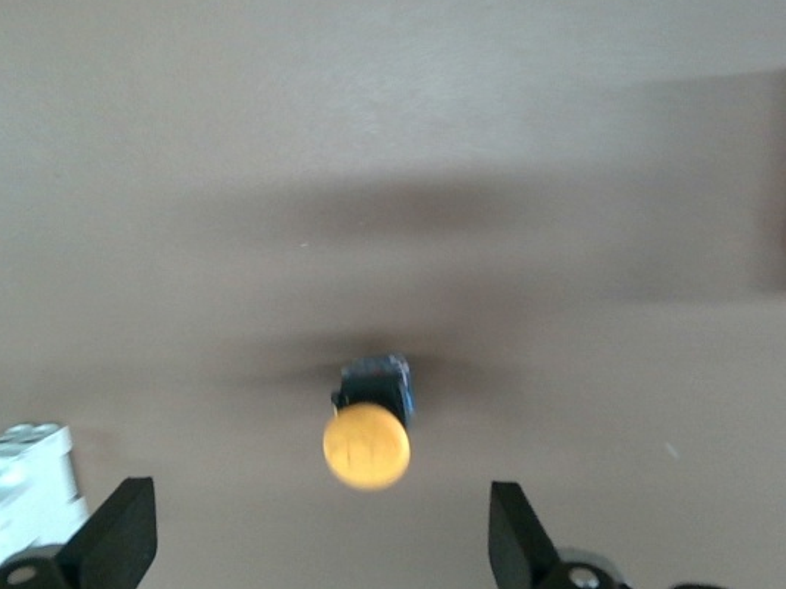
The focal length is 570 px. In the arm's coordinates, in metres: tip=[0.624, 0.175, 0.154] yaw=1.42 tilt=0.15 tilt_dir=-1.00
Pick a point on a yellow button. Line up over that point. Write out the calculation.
Yellow button: at (365, 443)
Where the gripper would land: (377, 332)
Offset right in the image ≈ 0.001 m
Offset up in the image ≈ -0.029 m
Image right, in the arm's axes = (cos(yaw), sin(yaw)) = (cos(1.42), sin(1.42)) = (0.150, 0.989)
Image up, in the arm's axes = (-sin(yaw), cos(yaw)) = (-0.989, 0.150)
Move = offset right × image right + offset up × image up = 0.001 × (0.150, 0.989) + (-0.029) × (-0.989, 0.150) = (0.029, -0.003) m
New position = tip + move = (0.624, 0.175) + (0.029, -0.003) = (0.653, 0.172) m
Length of the move = √(0.029² + (-0.003)²) = 0.029 m
Lined up before the move (within 0.02 m)? 0.029 ≥ 0.02, so no
